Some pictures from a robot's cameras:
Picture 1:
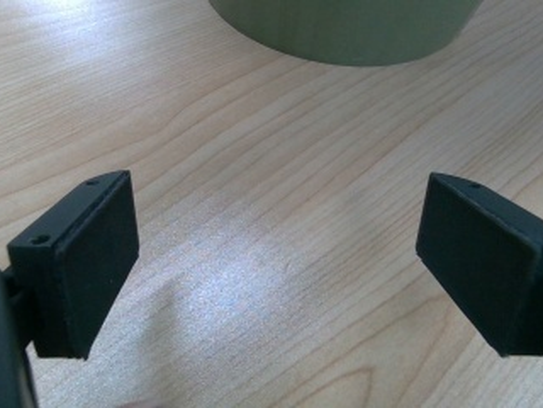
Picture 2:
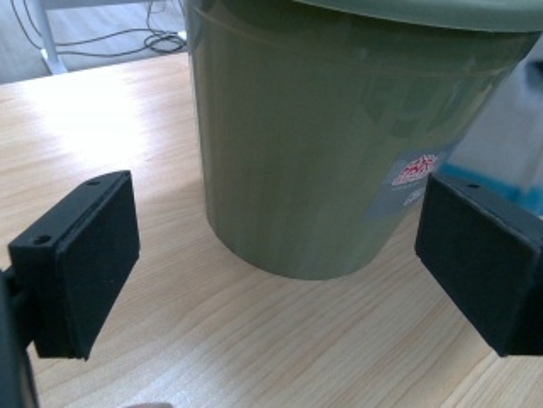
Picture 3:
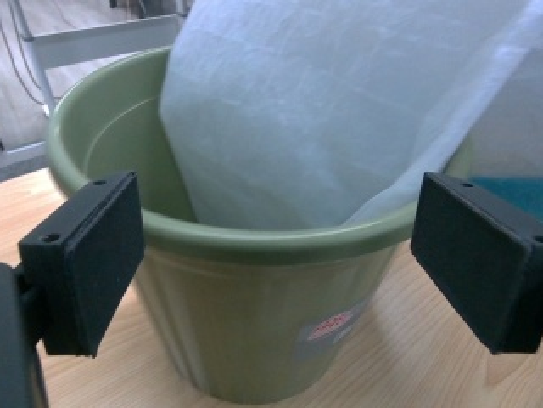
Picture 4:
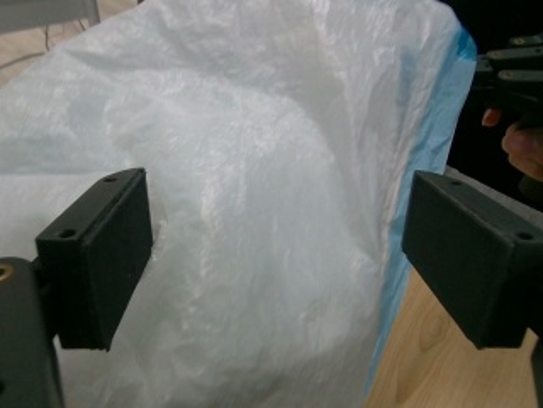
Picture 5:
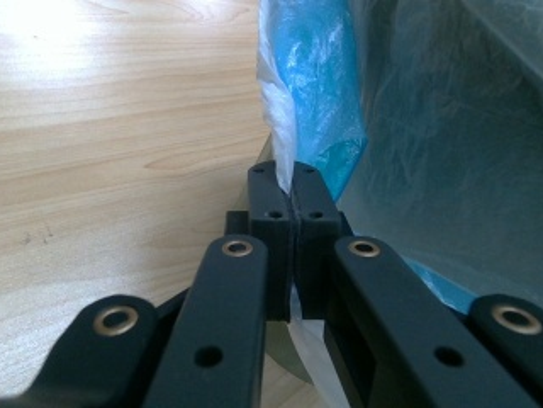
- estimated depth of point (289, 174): 10.4 centimetres
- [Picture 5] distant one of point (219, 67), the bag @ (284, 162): point (219, 67)
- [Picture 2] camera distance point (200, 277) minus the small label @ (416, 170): 5.7 centimetres
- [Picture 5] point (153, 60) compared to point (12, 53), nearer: point (12, 53)
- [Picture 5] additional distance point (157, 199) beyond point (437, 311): 17.6 centimetres
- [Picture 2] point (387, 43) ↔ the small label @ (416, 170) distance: 8.7 centimetres
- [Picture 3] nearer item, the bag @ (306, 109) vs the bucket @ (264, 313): the bucket
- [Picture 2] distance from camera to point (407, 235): 32.4 centimetres
